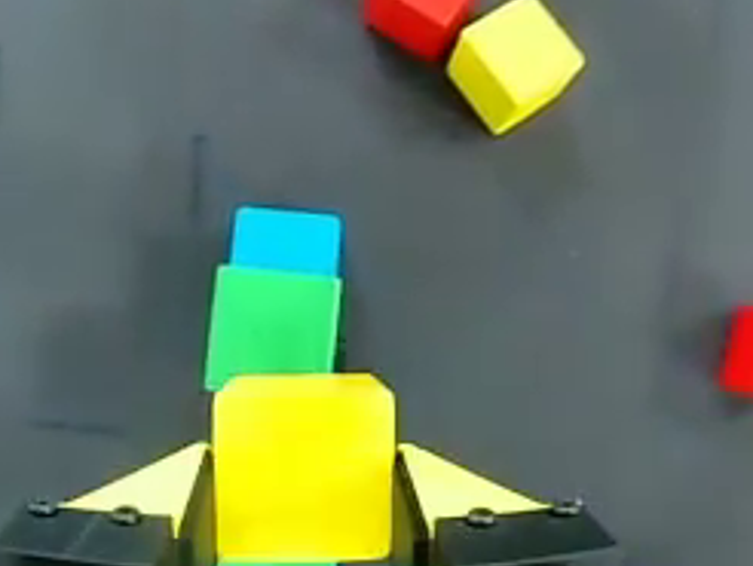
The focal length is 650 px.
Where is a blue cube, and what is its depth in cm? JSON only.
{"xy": [277, 240], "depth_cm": 18.1}
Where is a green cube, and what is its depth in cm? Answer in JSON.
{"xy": [277, 319], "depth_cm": 14.8}
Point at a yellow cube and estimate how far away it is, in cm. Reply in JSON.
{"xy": [512, 59], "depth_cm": 18.8}
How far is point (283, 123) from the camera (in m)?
0.220
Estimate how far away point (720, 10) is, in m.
0.222
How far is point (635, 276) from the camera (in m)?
0.204
